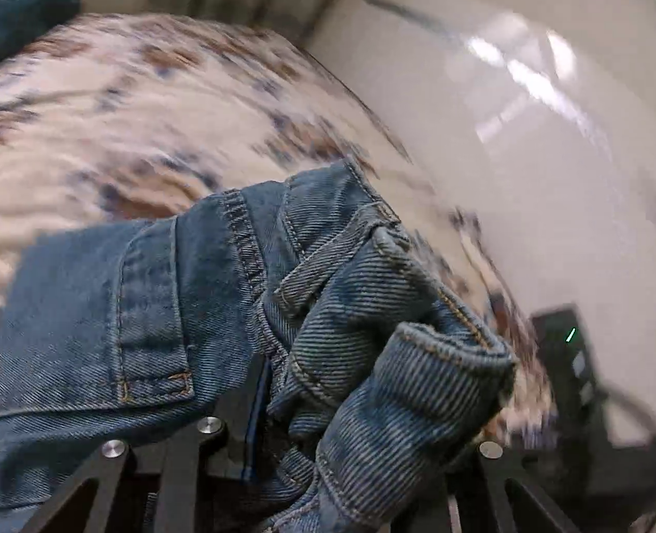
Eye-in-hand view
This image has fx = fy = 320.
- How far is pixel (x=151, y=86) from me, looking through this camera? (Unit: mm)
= 414
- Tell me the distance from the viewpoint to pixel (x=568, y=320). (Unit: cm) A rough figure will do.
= 43
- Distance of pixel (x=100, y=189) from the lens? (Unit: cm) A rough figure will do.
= 26
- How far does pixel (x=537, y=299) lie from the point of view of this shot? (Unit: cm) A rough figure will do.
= 49
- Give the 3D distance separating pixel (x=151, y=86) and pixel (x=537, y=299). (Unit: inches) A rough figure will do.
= 31
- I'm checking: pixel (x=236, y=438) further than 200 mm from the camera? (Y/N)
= N
